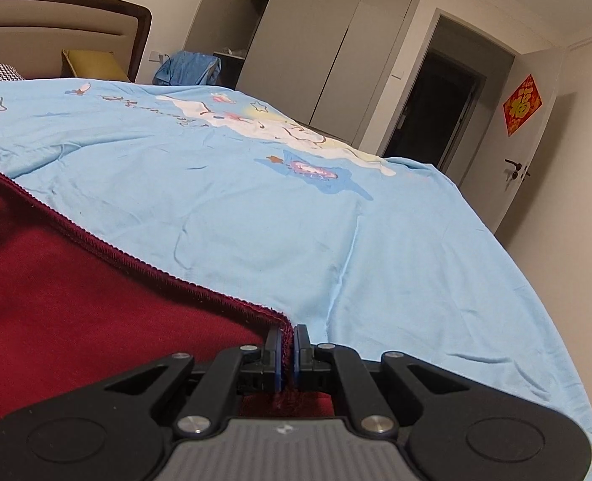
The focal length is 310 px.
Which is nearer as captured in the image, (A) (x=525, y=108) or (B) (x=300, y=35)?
(A) (x=525, y=108)

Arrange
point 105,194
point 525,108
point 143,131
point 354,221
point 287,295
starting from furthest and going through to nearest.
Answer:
point 525,108 > point 143,131 > point 354,221 > point 105,194 > point 287,295

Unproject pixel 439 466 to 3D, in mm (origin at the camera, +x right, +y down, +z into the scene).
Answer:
(25, 38, 39)

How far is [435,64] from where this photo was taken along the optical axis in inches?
130.62

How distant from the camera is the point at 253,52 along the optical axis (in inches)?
102.84

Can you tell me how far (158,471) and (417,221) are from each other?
0.667m

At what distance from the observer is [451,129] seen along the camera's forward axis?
145.01 inches

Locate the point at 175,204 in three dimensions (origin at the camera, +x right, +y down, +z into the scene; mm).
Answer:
(-153, -47, 376)

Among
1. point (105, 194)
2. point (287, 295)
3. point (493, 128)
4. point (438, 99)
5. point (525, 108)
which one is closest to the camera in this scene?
point (287, 295)

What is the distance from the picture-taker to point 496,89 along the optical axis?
9.679ft

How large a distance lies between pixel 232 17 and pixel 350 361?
3.621 metres

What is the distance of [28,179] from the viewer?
0.290 meters

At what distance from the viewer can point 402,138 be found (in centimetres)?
380.7

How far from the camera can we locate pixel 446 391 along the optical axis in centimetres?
6.8

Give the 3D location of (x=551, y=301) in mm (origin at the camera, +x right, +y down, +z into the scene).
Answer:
(1507, 329, 1346)

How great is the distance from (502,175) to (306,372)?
238.3 centimetres

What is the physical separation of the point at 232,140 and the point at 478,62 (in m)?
3.721

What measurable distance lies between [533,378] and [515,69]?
2.871m

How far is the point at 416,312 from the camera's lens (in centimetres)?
33.8

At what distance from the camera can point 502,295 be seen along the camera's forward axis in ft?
1.470

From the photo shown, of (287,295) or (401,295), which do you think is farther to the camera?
(401,295)

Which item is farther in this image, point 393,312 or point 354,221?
point 354,221

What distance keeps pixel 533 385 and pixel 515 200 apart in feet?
8.045
